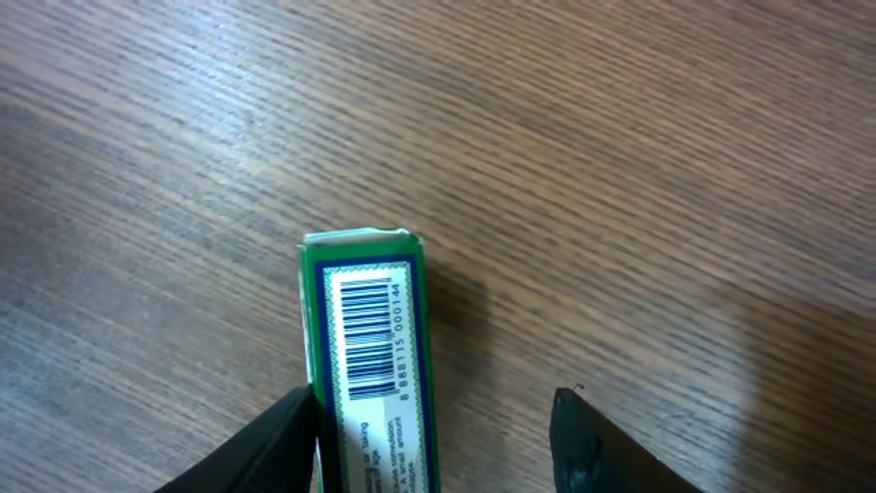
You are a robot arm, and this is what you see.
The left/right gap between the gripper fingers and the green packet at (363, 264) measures 1.3 centimeters to the left.
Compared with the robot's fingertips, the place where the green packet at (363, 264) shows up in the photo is higher.
